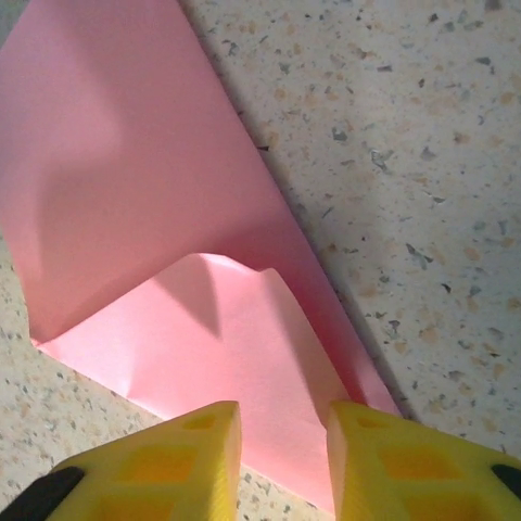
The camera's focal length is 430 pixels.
* **the pink sheet @ column 119, row 163 left/right of gripper:** left
* **wrist cam up-down from the gripper's centerline to the pink sheet @ column 119, row 163:** 43 millimeters up
